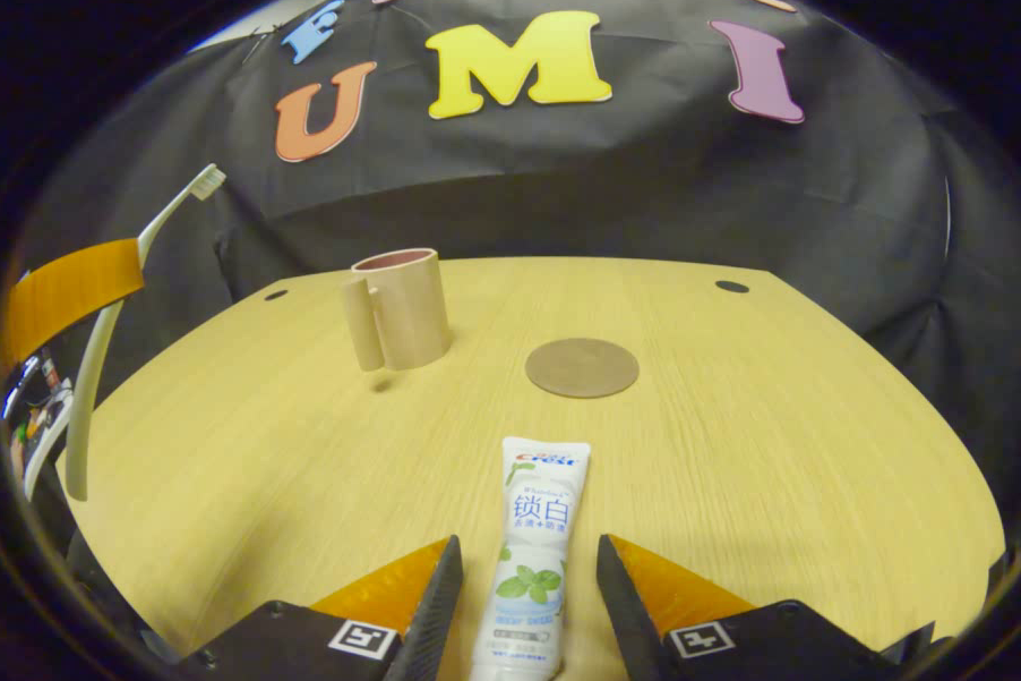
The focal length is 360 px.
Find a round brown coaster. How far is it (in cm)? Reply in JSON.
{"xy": [582, 367], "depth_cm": 29.0}
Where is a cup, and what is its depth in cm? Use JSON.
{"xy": [403, 307], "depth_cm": 26.8}
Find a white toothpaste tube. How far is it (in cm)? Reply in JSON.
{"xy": [533, 558], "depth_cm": 13.4}
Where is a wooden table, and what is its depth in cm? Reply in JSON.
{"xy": [770, 443], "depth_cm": 20.2}
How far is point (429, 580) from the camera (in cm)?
10.4
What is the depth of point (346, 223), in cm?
62.7
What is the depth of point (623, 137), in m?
0.468
